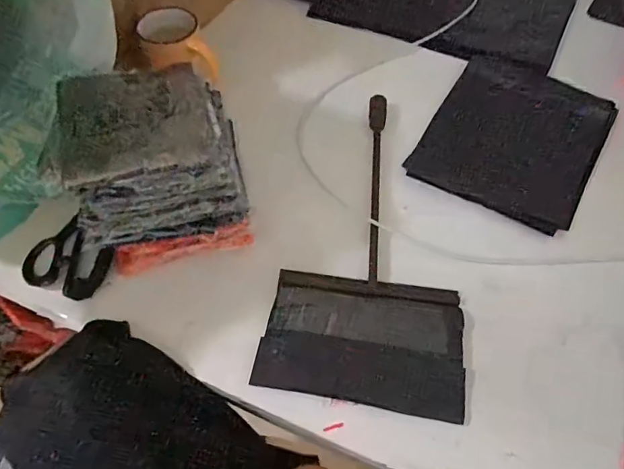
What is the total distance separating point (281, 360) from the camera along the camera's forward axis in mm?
461

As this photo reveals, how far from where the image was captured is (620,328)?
1.600 ft

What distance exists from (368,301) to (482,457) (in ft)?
0.568

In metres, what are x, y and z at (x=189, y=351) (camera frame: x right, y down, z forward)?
(-0.122, 0.116, 0.482)

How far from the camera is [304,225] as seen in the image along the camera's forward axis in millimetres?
542

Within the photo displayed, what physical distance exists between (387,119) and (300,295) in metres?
0.282

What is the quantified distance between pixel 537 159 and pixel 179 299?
0.462 meters

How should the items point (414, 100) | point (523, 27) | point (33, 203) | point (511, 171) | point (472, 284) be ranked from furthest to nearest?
1. point (523, 27)
2. point (414, 100)
3. point (511, 171)
4. point (472, 284)
5. point (33, 203)

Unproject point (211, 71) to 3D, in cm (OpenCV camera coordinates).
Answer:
(-12.8, -20.8, 62.0)

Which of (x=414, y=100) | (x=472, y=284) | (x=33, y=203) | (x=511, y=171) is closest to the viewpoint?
(x=33, y=203)

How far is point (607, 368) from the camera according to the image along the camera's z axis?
46.2cm

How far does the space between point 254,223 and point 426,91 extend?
1.057 ft

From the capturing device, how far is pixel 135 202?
42.9 centimetres

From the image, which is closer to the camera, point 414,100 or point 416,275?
point 416,275

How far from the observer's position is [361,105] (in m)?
0.659

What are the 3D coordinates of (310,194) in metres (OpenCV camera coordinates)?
(-0.002, -0.047, 0.567)

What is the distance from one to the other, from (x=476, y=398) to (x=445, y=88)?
42.3cm

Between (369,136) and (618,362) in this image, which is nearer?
(618,362)

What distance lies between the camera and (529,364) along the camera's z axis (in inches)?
18.71

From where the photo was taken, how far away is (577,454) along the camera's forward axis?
42.4 cm

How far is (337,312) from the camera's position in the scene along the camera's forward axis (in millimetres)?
490

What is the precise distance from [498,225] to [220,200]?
326 mm

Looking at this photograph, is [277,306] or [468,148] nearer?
[277,306]
